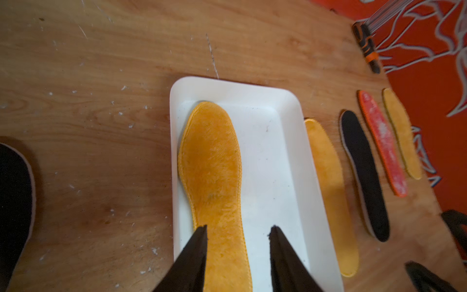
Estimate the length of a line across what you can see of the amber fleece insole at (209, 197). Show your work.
Physical span: about 6.2 cm
Endpoints: (188, 199), (240, 195)
Span in the image = sqrt((240 - 188)^2 + (199 - 195)^2) = 52 px
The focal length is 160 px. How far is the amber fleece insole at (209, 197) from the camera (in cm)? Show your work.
Depth = focal length * physical span / span in the image = 160 * 6.2 / 52 = 19.1 cm
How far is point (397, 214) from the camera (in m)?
0.340
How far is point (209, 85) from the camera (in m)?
0.208
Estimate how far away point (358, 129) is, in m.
0.358
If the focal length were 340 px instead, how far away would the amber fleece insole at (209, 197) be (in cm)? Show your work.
Depth = focal length * physical span / span in the image = 340 * 6.2 / 52 = 40.5 cm
